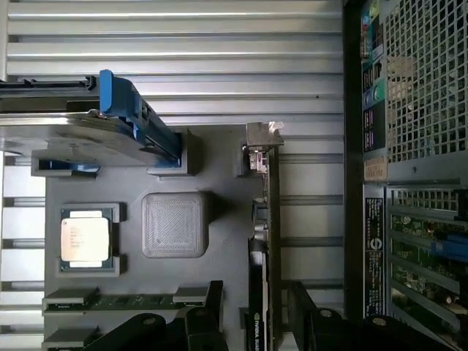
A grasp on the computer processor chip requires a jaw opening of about 1.6 inches.
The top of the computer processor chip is 1.0 inches above the table.
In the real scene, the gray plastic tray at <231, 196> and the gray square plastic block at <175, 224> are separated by 5.6 inches, point to point.
